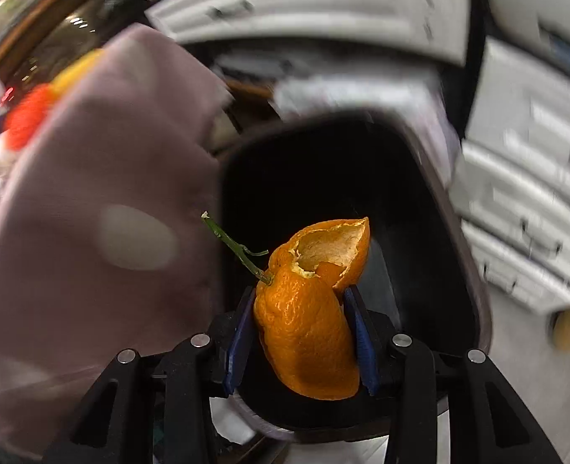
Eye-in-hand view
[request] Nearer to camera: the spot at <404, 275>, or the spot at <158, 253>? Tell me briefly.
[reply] The spot at <158, 253> is closer to the camera.
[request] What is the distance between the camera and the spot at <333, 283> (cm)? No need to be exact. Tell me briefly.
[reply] It's roughly 11 cm from the lens.
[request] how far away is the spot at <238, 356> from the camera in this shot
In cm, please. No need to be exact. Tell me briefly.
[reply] Roughly 8 cm from the viewpoint.
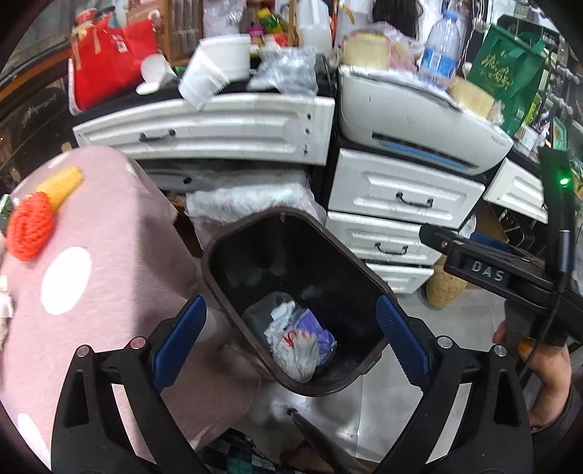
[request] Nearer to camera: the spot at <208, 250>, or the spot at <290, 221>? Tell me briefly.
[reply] The spot at <208, 250> is closer to the camera.
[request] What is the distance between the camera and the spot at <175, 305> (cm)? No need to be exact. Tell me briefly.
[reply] It's roughly 16 cm from the lens.
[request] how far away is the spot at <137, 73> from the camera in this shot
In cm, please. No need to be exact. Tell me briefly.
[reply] Roughly 37 cm from the viewpoint.
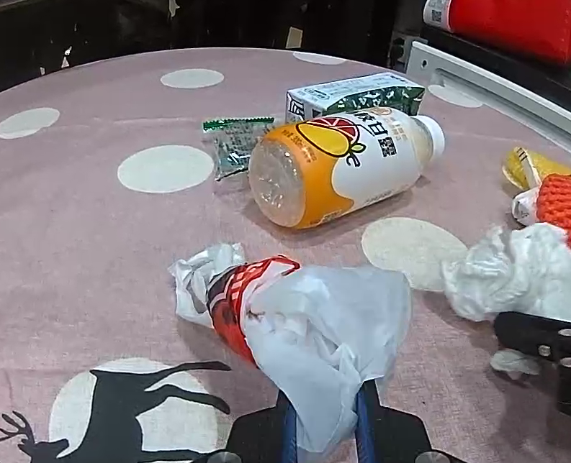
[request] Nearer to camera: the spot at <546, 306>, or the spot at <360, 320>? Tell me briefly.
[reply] The spot at <360, 320> is closer to the camera.
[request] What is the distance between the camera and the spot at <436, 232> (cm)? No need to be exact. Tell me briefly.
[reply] It's roughly 28 cm from the lens.
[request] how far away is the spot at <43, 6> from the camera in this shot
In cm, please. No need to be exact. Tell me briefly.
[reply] Roughly 86 cm from the viewpoint.
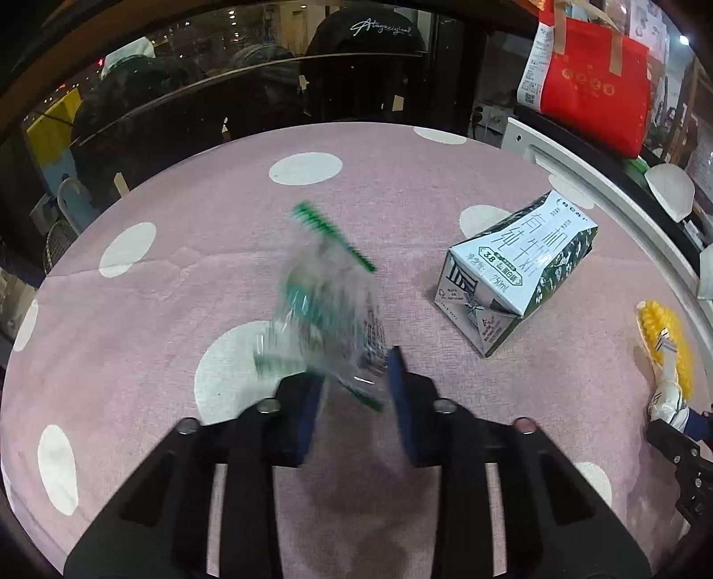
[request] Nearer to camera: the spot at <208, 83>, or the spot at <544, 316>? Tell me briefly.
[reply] The spot at <544, 316> is closer to the camera.
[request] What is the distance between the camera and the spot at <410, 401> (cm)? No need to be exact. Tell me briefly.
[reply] It's roughly 8 cm from the lens.
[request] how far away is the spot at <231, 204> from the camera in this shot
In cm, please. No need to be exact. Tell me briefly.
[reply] Roughly 21 cm from the viewpoint.
